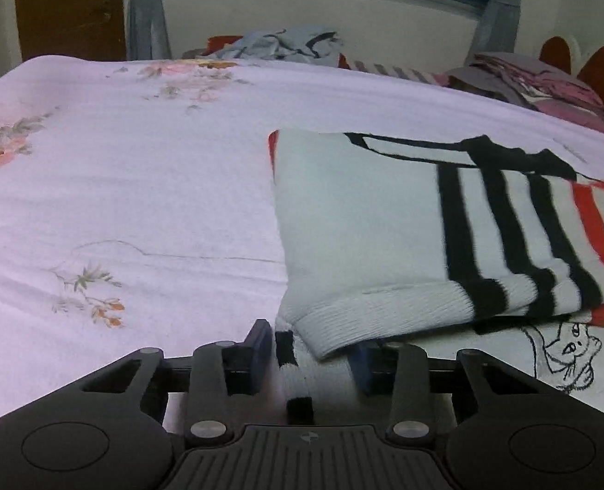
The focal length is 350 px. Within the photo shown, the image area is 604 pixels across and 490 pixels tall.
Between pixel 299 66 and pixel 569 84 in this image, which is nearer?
pixel 299 66

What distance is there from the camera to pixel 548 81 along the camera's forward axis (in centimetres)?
85.1

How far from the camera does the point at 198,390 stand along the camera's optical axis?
0.249ft

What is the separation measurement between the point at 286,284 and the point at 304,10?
1.781 metres

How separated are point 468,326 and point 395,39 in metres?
1.842

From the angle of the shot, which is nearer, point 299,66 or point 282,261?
point 282,261

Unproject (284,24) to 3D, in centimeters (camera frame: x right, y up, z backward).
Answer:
(-9.9, 113.1, -151.4)

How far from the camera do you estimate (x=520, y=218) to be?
0.685 ft

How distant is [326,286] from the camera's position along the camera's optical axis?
163 mm

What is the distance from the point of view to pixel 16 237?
0.181 meters

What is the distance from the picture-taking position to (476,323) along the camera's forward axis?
0.512ft

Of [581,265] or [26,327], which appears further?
[581,265]

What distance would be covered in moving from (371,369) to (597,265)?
8.06 inches

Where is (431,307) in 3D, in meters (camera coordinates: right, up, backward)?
(0.055, -0.027, -0.140)

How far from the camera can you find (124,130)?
288 millimetres

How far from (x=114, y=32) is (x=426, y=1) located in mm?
1696

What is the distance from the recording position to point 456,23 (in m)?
1.466
